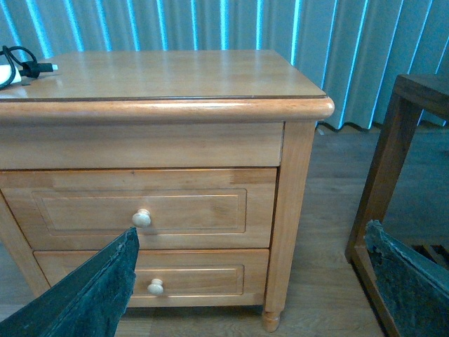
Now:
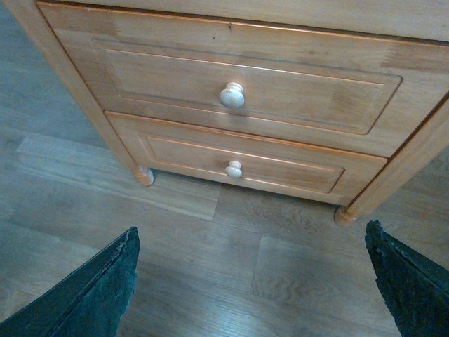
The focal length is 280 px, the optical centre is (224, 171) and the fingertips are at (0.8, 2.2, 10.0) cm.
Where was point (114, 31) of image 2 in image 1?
[51, 185]
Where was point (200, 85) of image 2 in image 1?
[117, 215]
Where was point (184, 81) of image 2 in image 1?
[105, 214]
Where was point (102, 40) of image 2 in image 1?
[41, 191]
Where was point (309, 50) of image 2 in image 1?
[185, 180]
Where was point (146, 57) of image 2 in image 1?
[75, 200]
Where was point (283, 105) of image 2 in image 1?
[180, 220]
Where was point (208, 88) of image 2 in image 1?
[124, 216]
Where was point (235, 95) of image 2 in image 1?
[142, 216]
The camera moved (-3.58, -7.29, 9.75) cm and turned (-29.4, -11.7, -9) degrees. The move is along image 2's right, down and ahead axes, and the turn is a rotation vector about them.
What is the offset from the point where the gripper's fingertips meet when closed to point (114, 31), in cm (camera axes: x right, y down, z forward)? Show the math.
Match in image 1: (51, 185)
Lens distortion: small, but the parallax is too slight for a reliable depth
Estimated depth ≈ 26.2 cm
Right of the camera = (x - centre x) × depth / focal length = (114 - 224) × 26.2 / 280 = -10.3 cm
Down from the camera = (y - centre y) × depth / focal length = (31 - 171) × 26.2 / 280 = -13.1 cm
Offset = (right, down, depth) - fingertips = (-10.3, -13.1, 26.2) - (0.8, 2.2, 10.0) = (-11.1, -15.3, 16.2) cm
Between the fingers? no
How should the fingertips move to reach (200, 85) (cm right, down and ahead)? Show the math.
Match in image 1: (117, 215)
Lens distortion: small
Without the rotation = (117, 215) rotated by (29.4, 11.7, 9) degrees = (181, 55)
Shift in y = 55 - 85 = -30 px
Pixels from centre = 55 - 171 = -116 px
Depth = (focal length × move down - pixels from centre × move ahead) / shift = (280 × (-7.29) - (-116) × 9.75) / (-30) = (-2041.2 - (-1131)) / (-30) = -910.2 / (-30) = 30.3 cm
Right of the camera = (x - centre x) × depth / focal length = (200 - 224) × 30.3 / 280 = -2.6 cm
Down from the camera = (y - centre y) × depth / focal length = (85 - 171) × 30.3 / 280 = -9.3 cm
Offset = (right, down, depth) - fingertips = (-2.6, -9.3, 30.3) - (0.8, 2.2, 10.0) = (-3.4, -11.5, 20.3) cm
Between the fingers? no
